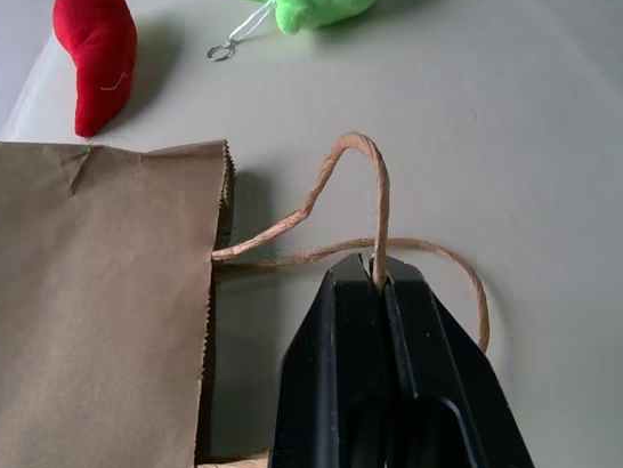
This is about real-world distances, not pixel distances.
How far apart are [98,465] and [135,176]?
0.096 m

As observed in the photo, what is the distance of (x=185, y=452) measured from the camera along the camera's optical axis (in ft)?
0.356

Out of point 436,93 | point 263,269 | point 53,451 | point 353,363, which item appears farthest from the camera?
point 436,93

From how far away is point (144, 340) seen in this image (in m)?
0.127

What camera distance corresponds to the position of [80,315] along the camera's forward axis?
0.446ft

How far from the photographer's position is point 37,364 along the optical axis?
0.129m

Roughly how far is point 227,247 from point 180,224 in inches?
0.68

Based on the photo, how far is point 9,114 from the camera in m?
0.225

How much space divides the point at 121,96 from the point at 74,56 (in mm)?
32

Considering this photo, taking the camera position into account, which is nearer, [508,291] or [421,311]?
[421,311]

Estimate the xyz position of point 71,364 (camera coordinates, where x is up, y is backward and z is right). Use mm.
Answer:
(-37, -127, -68)

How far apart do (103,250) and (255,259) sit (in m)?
0.050

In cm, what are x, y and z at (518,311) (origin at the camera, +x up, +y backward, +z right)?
(-2.2, -12.5, 6.0)

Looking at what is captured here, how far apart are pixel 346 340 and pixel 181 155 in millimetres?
123

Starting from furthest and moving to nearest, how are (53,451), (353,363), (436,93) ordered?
(436,93), (53,451), (353,363)

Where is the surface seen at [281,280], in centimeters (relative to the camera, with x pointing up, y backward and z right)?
(-1.5, -14.4, -0.9)

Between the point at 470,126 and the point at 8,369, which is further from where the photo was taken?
the point at 470,126

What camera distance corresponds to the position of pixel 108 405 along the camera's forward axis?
119 millimetres

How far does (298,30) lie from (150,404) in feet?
0.572

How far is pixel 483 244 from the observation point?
0.452 ft

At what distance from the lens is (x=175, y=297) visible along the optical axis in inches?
5.27

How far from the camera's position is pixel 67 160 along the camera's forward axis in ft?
0.564
